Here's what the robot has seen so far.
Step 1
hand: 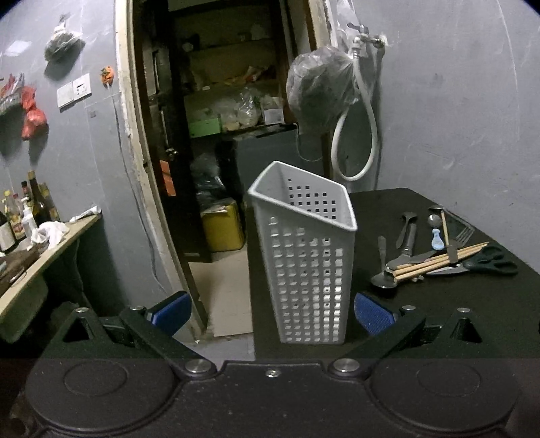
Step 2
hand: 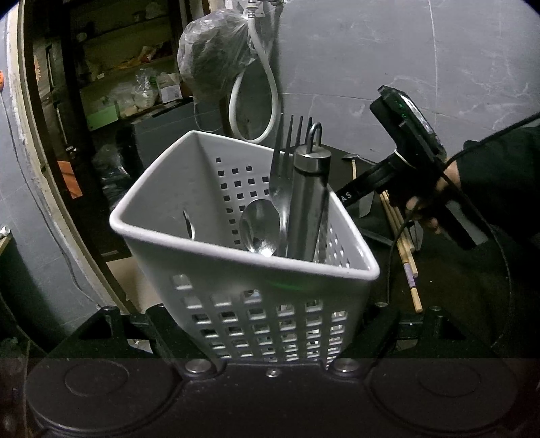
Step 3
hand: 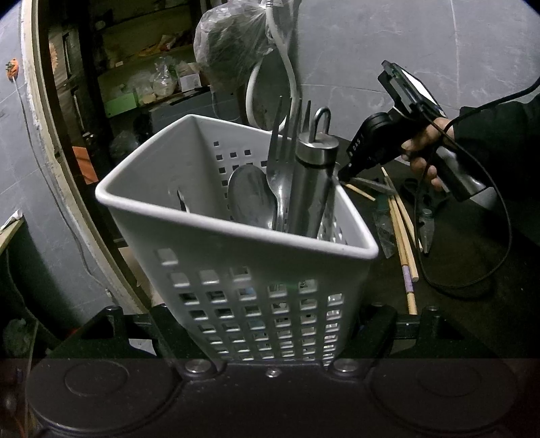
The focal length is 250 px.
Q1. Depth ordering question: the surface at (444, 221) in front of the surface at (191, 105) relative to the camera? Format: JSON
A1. {"estimate": true}

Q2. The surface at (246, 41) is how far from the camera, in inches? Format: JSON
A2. {"estimate_in": 21.3}

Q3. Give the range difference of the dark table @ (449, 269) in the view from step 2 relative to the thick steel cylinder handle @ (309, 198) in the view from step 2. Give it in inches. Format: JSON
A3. {"estimate_in": 4.4}

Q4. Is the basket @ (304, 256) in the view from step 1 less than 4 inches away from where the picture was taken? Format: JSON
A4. {"estimate": false}

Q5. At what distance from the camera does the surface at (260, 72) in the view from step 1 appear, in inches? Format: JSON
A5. {"estimate_in": 69.9}

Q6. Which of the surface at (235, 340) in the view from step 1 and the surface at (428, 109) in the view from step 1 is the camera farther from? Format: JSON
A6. {"estimate": "surface at (235, 340) in the view from step 1"}

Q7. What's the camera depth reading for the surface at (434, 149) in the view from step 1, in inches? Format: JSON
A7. {"estimate_in": 21.2}

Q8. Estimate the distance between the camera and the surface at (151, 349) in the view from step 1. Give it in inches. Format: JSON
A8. {"estimate_in": 2.7}

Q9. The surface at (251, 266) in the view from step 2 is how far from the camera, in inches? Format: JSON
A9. {"estimate_in": 2.9}

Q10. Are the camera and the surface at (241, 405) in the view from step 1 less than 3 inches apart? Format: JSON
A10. {"estimate": true}

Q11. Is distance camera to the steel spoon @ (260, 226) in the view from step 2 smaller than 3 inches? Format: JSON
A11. {"estimate": false}

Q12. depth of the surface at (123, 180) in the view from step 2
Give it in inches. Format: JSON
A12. {"estimate_in": 58.4}

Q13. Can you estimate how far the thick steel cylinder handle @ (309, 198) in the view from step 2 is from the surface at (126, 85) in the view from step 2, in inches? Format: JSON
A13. {"estimate_in": 83.1}

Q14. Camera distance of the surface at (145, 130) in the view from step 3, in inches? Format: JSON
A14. {"estimate_in": 61.6}

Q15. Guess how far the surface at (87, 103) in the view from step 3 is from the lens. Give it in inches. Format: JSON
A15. {"estimate_in": 42.1}

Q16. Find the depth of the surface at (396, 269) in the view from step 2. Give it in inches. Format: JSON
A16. {"estimate_in": 10.7}

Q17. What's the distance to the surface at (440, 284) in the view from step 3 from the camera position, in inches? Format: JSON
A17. {"estimate_in": 9.0}

